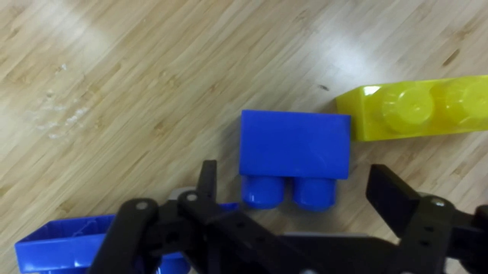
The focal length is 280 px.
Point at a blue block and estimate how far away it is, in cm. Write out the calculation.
Location: (294, 144)
Edges: (239, 158), (349, 163)
Apparent span = √((349 - 239)² + (163 - 158)²) = 110 px
Actual span ≈ 6.3 cm
Depth = focal length × actual span / apparent span = 280 × 6.3 / 110 = 16.0 cm
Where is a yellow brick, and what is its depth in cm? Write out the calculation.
Location: (416, 109)
Edges: (410, 81), (415, 136)
Apparent span = √((415 - 410)² + (136 - 81)²) = 55 px
Actual span ≈ 2.8 cm
Depth = focal length × actual span / apparent span = 280 × 2.8 / 55 = 14.3 cm
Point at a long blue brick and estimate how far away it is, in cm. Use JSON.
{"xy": [61, 243], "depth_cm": 14.9}
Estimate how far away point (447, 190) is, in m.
0.197
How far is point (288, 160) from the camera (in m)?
0.160
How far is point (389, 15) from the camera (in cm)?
19.6
